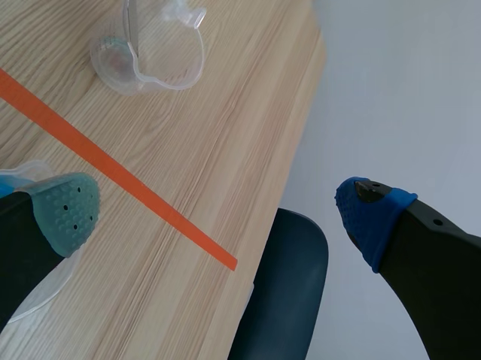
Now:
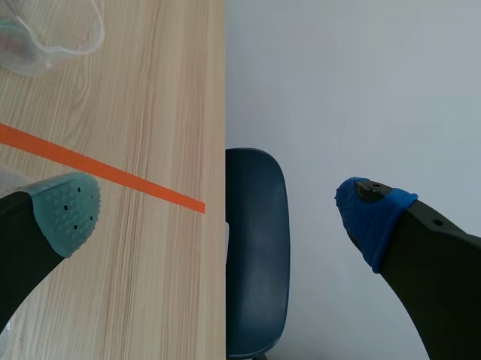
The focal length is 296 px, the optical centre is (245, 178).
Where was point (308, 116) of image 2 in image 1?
hidden
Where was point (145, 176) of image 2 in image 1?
[189, 217]
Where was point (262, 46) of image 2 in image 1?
[346, 116]
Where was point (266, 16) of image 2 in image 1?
[359, 88]
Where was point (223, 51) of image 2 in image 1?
[307, 111]
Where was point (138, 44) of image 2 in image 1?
[230, 86]
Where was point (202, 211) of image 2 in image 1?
[232, 268]
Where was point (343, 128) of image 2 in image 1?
hidden
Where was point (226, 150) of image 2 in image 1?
[279, 210]
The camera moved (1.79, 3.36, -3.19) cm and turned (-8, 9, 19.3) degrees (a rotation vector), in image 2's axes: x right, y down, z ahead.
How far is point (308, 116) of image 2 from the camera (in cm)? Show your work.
In image 1: hidden, so can't triangulate
Estimated depth ≈ 109.5 cm
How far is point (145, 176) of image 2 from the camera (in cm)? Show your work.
In image 1: (189, 217)
Lens distortion: small
With the camera's turn undone = (189, 217) rotated by (8, -9, -19.3) degrees = (151, 201)
Parallax in y = 201 - 176 = 25 px
Pixels from centre = 201 - 178 = 23 px
Depth = (focal length * move down - pixels from centre * move ahead) / parallax = (296 * 3.36 - 23 * (-3.19)) / 25 = (994.56 - (-73.37)) / 25 = 1067.93 / 25 = 42.7 cm
